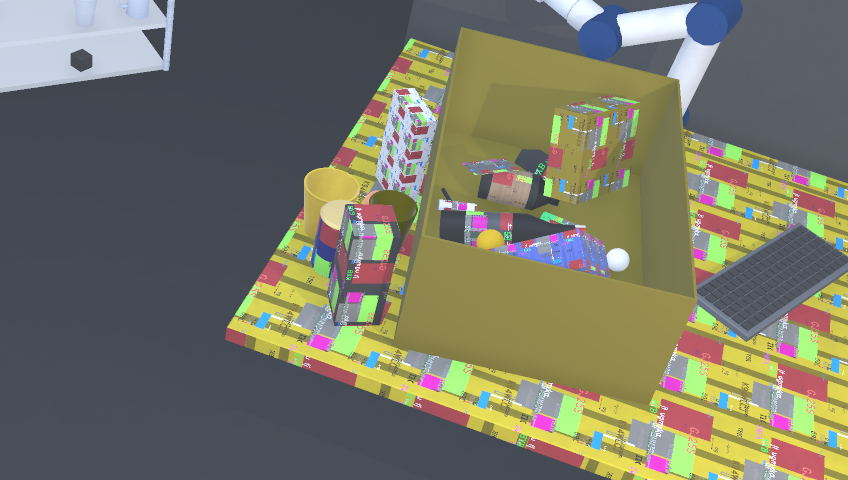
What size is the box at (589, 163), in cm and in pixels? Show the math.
Physical span ≈ 18.5 cm
Endpoints: (584, 200), (599, 97)
Span in the image = √((599 − 584)² + (200 − 97)²) = 104 px
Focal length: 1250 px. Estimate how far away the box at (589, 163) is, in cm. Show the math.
Depth = focal length × physical span ÷ span in the image = 1250 × 18.5 ÷ 104 = 222.4 cm
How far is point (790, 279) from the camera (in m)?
2.19
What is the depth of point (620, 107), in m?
2.16
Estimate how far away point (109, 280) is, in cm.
309.6
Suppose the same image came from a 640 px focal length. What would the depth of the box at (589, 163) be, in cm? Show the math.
Depth = focal length × physical span ÷ span in the image = 640 × 18.5 ÷ 104 = 113.8 cm
